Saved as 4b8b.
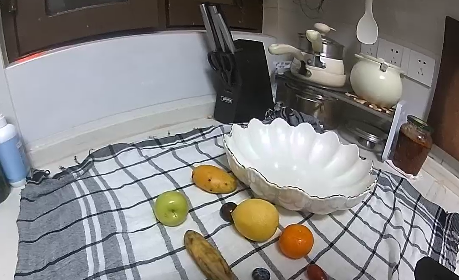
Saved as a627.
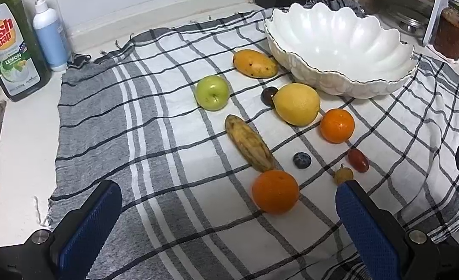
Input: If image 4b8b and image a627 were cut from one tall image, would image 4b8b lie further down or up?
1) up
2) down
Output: 1
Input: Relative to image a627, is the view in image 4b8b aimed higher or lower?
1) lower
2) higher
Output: 2
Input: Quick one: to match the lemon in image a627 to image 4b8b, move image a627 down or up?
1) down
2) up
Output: 1
